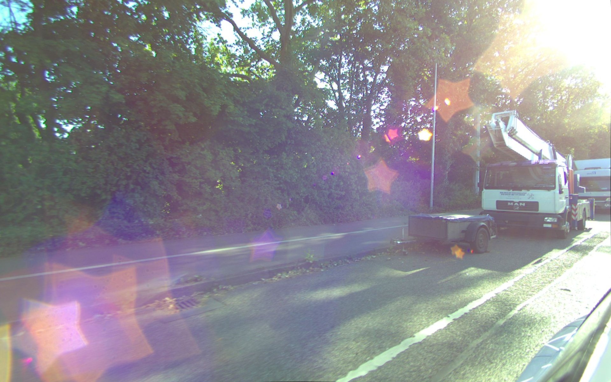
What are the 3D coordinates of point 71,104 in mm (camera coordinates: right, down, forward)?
(-4813, -1657, 6598)

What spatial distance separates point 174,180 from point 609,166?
2681cm

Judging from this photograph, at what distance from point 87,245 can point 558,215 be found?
1241 centimetres

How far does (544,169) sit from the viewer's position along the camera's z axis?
1077 centimetres

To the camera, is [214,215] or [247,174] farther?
[247,174]

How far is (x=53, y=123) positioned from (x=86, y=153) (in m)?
0.93

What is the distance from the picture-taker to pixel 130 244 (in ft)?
22.2

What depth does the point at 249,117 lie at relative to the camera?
10326 millimetres

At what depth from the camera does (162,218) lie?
7798 millimetres

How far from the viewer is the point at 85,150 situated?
8083 mm

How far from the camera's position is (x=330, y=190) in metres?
11.6

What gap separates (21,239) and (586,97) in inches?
2077

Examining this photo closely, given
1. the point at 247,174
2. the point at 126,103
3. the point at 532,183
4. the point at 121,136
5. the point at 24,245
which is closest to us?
the point at 24,245

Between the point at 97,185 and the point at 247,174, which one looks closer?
the point at 97,185

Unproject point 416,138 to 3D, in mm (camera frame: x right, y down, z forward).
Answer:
(8434, -3459, 23197)

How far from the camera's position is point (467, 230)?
7.54 metres

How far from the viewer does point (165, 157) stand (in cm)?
864

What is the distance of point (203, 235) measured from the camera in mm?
8090

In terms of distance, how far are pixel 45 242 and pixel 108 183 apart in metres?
1.59

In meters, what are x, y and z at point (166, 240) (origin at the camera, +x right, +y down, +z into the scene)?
(-3.09, 1.18, 7.25)

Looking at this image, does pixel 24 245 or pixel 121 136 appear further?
pixel 121 136

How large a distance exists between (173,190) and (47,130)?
3026 mm

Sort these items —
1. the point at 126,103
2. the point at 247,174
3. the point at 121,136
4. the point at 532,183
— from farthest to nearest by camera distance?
the point at 532,183 > the point at 247,174 > the point at 126,103 > the point at 121,136
